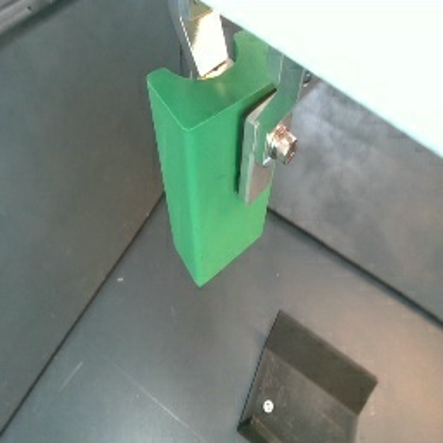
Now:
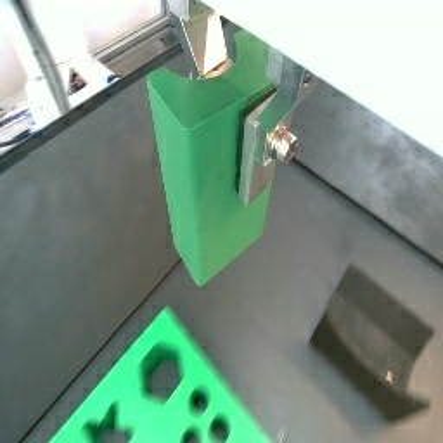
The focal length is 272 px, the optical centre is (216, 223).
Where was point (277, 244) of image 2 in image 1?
[191, 295]
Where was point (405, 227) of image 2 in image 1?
[336, 240]
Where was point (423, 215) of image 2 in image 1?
[353, 224]
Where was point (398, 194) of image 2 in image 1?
[327, 203]
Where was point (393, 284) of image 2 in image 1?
[329, 315]
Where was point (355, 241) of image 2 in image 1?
[284, 267]
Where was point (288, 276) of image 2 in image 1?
[206, 338]
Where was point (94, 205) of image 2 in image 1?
out of view
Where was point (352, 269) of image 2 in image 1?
[282, 318]
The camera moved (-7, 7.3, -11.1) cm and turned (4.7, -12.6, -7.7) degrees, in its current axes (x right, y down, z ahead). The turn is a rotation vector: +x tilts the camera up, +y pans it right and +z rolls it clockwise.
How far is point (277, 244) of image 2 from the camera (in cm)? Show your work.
Same point in image 1: (191, 295)
Lens distortion: small, but non-square pixels can throw off triangulation
Depth ≈ 46.0 cm
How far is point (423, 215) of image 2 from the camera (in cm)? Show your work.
Same point in image 1: (353, 224)
Lens distortion: small
With the camera's turn undone = (353, 224) rotated by (-4.7, 12.6, 7.7) degrees = (437, 274)
Shift in y = 274 - 215 = 59 px
Pixels from centre = 274 - 223 = 51 px
Depth = (focal length * move down - pixels from centre * move ahead) / shift = (272 * 7.3 - 51 * (-11.1)) / 59 = (1985.6 - (-566.1)) / 59 = 2551.7 / 59 = 43.2 cm
